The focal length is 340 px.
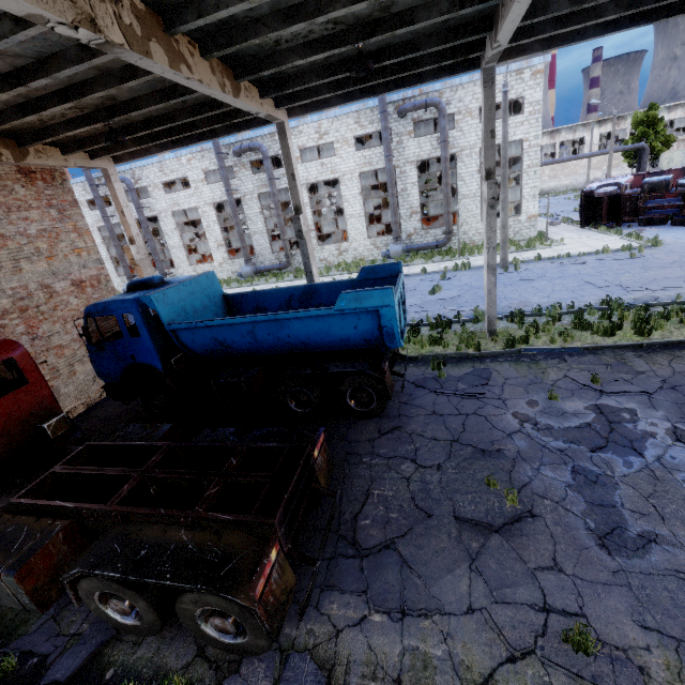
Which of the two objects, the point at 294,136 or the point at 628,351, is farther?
the point at 294,136

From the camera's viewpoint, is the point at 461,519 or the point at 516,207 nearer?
the point at 461,519

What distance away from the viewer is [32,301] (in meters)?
10.5

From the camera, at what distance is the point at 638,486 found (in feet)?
18.3

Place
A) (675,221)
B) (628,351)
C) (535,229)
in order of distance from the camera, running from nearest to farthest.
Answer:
(628,351)
(675,221)
(535,229)

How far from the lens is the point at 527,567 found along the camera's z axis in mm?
4695

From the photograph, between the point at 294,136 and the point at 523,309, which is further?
the point at 294,136

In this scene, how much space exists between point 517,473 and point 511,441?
2.89 ft

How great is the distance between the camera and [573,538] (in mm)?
4973

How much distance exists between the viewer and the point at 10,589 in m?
4.45

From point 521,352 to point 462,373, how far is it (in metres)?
2.08

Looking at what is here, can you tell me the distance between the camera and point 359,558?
17.3 feet

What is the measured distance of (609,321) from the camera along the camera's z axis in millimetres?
10117

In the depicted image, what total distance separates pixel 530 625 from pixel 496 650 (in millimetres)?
525

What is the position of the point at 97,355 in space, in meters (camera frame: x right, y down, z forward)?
(-6.74, 0.37, 9.44)

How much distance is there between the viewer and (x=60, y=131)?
30.4 ft

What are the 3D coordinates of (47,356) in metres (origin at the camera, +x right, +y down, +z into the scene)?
(-9.28, 0.45, 10.78)

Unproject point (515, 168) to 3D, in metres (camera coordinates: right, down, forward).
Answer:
(15.15, -15.24, 30.02)

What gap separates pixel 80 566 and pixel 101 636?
4.72ft

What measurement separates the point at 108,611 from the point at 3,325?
9188 millimetres

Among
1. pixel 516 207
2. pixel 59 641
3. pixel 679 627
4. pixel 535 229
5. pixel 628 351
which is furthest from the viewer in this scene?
pixel 516 207

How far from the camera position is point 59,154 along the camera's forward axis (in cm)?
1082

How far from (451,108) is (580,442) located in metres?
25.7
